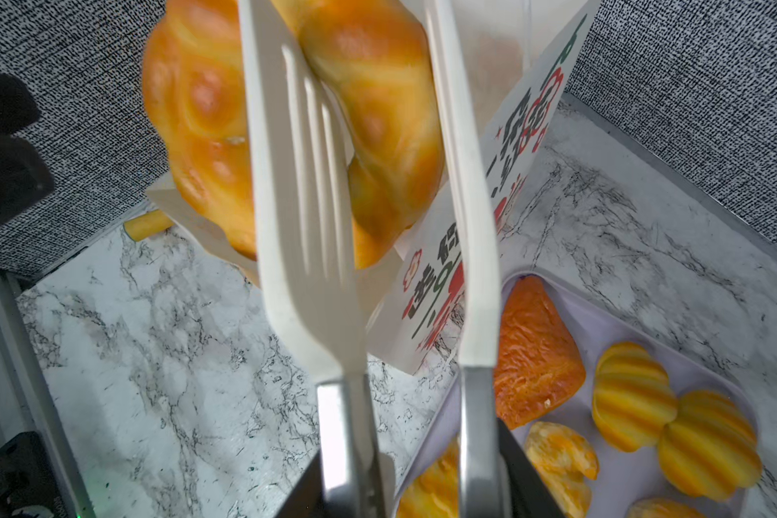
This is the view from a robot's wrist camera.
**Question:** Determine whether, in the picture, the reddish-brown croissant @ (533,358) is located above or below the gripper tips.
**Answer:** In the picture, the reddish-brown croissant @ (533,358) is above the gripper tips.

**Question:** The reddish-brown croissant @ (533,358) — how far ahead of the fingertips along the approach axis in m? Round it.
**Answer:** About 0.17 m, forward only.

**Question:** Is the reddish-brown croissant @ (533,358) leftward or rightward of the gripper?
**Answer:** My answer: right.

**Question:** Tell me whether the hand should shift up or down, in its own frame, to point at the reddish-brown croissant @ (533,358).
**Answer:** Move the gripper down.

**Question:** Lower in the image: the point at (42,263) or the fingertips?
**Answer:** In the image, the fingertips appear lower than the point at (42,263).

